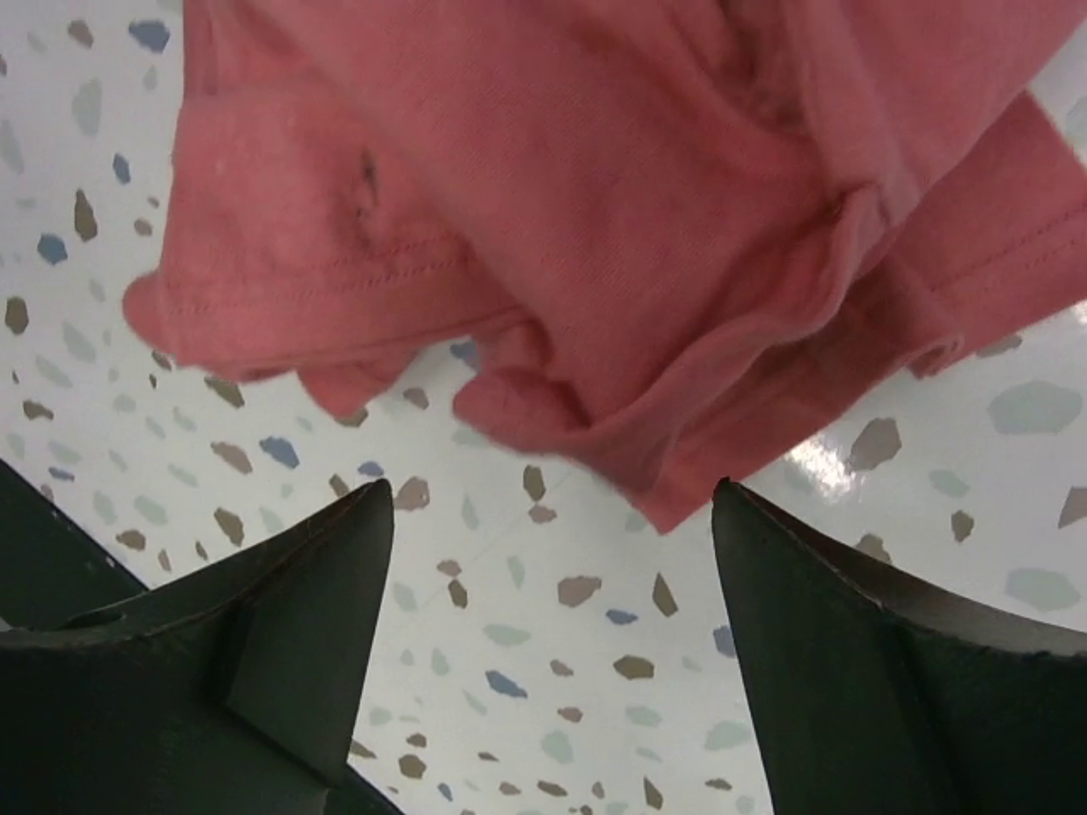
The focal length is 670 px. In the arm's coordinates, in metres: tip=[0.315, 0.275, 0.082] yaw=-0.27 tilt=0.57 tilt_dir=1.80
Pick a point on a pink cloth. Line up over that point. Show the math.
Pink cloth: at (697, 216)
Spot straight below the gripper: (619, 394)
Gap right in the picture ≈ 0.029 m
Gap up in the picture ≈ 0.061 m
Picture right, in the arm's axes = (cos(yaw), sin(yaw)) = (cos(-0.27), sin(-0.27)) = (0.964, -0.267)
Picture up, in the arm's axes = (-sin(yaw), cos(yaw)) = (0.267, 0.964)
Move = gap right * picture right + gap up * picture up = 0.029 * (0.964, -0.267) + 0.061 * (0.267, 0.964) = (0.044, 0.051) m
Goal = tip + move = (0.315, 0.275) + (0.044, 0.051) = (0.359, 0.326) m
Distance to move = sqrt(0.044^2 + 0.051^2) = 0.067 m
Already lined up (within 0.02 m)? 0.067 >= 0.02, so no
